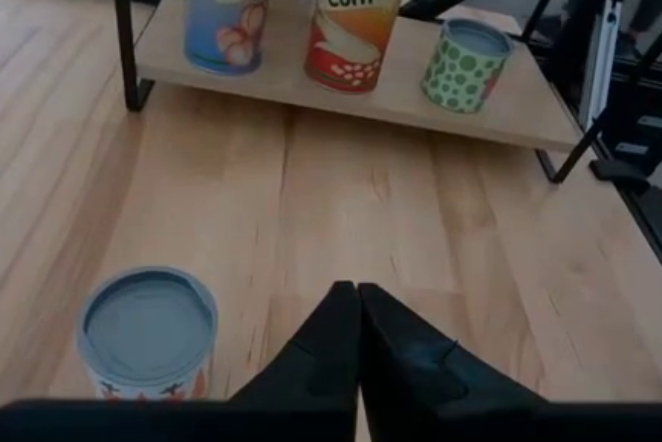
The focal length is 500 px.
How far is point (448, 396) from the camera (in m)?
0.061
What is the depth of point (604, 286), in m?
0.404
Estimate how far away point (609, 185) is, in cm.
50.8
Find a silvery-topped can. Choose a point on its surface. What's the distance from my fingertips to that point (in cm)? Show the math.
Where the fingertips would meet: at (365, 311), depth: about 11.0 cm
Silvery-topped can: at (147, 326), depth: about 22.4 cm
Ahead = object depth - fingertip depth = 22.4 - 11.0 = 11.4 cm
Right of the fingertips: about -8.8 cm
Down from the fingertips: about 2.7 cm
Total distance = sqrt(ahead^2 + right^2 + down^2) = sqrt(11.4^2 + (-8.8)^2 + 2.7^2) = 14.7 cm
